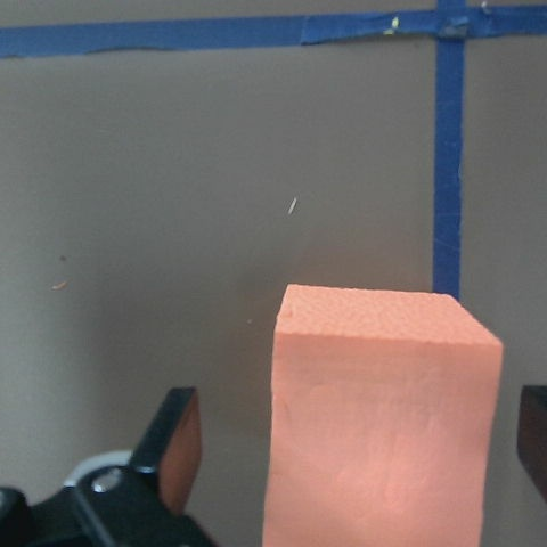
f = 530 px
Q: How far is the orange block at x=386, y=375 from the end effector fingertips (centimetres)?
A: 2.6
